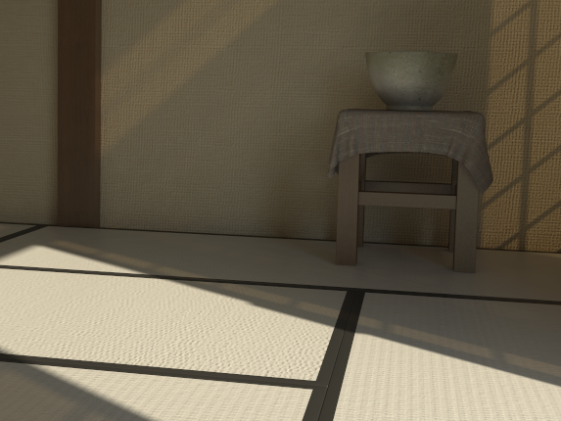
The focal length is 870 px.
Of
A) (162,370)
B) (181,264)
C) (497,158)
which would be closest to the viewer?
(162,370)

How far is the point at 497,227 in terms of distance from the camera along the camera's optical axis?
389 centimetres

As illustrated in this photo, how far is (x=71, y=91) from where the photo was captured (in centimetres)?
403

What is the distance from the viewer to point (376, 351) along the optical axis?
222 centimetres

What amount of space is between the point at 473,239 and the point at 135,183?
5.44 ft

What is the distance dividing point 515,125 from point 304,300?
1565 millimetres

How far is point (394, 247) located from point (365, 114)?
0.77 metres

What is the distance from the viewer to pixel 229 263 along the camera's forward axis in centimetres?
331

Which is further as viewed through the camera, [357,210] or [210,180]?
[210,180]

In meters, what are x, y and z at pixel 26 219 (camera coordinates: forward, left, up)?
(4.22, 1.25, -0.05)

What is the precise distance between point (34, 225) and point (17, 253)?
0.72m

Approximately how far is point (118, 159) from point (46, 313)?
172 centimetres

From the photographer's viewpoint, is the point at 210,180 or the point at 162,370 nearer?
the point at 162,370

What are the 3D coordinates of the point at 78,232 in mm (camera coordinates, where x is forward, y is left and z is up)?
(3931, 922, -101)

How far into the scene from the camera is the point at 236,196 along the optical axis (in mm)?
4049

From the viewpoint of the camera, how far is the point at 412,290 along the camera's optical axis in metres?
2.95

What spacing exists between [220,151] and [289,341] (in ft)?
6.14

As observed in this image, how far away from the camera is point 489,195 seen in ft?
12.7

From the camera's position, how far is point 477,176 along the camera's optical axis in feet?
10.5

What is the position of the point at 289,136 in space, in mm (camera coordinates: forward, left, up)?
(3975, -39, 339)

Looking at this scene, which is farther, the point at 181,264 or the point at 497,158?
the point at 497,158

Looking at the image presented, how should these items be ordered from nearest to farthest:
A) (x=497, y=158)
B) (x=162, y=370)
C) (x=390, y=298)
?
1. (x=162, y=370)
2. (x=390, y=298)
3. (x=497, y=158)

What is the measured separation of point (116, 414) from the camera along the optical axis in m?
1.73
